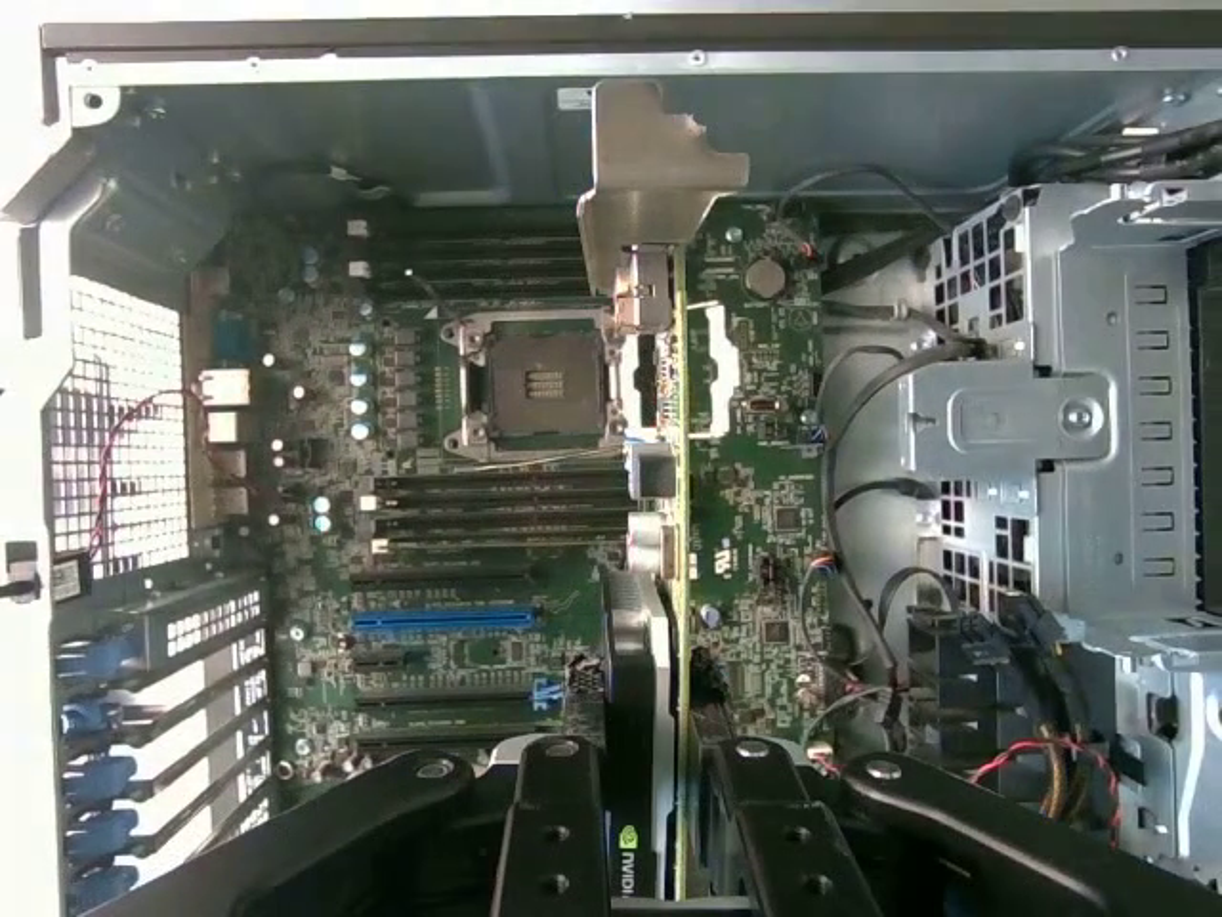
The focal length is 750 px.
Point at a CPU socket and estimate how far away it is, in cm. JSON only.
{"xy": [537, 373], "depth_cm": 38.1}
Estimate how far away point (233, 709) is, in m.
0.339
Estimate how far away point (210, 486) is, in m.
0.360
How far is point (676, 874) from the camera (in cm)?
13.1
